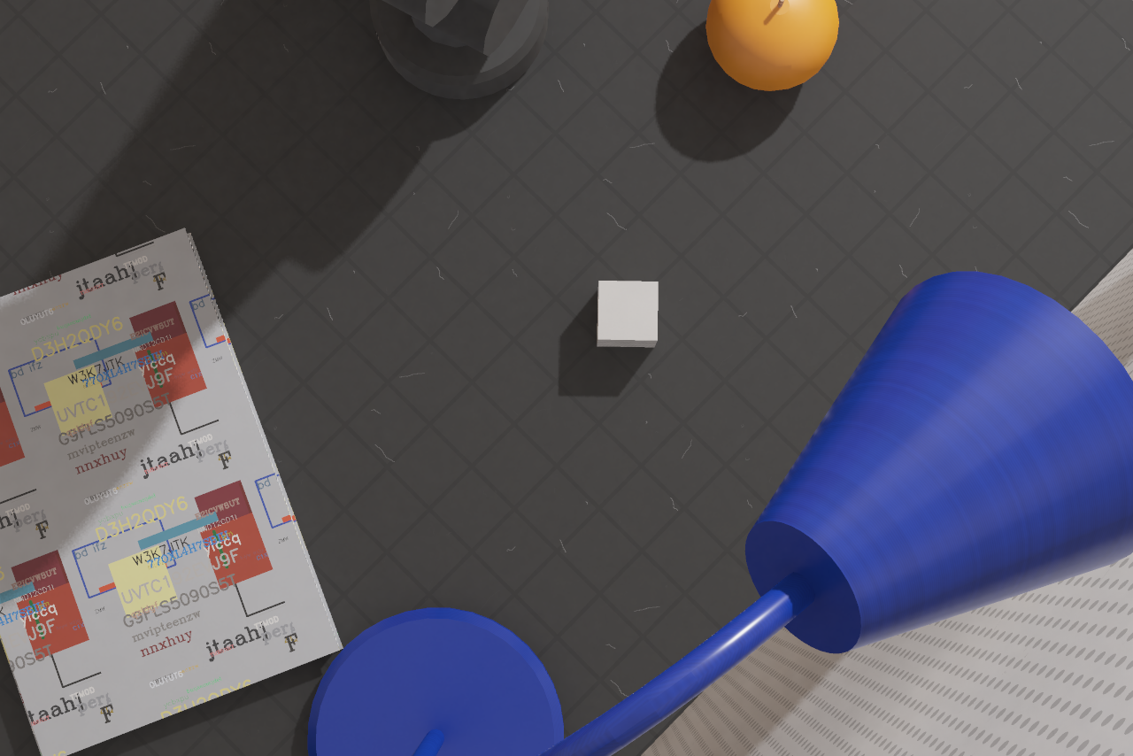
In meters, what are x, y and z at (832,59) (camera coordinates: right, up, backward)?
(0.143, 0.171, -0.905)

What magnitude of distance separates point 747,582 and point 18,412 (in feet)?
1.275

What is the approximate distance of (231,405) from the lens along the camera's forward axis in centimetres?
87.3

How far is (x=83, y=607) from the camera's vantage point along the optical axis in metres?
0.863

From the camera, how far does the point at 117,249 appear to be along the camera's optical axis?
35.26 inches

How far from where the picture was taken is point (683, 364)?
0.889 m

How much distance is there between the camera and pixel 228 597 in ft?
2.832

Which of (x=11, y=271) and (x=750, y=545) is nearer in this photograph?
(x=750, y=545)

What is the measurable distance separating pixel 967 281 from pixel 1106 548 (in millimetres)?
81

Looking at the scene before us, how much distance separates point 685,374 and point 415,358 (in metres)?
0.143

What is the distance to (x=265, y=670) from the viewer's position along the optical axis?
86.0 centimetres

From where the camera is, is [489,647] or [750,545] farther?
[489,647]

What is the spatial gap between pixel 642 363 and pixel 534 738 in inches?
7.94

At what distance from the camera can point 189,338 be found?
87.6 cm

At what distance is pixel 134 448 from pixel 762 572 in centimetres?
50.4

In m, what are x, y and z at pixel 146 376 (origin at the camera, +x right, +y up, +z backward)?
(-0.218, 0.001, -0.874)

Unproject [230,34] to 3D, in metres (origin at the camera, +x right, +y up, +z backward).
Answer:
(-0.181, 0.185, -0.907)

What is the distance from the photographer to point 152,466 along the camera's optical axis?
0.870 meters

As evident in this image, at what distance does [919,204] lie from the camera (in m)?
0.898

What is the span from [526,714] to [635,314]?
211 mm
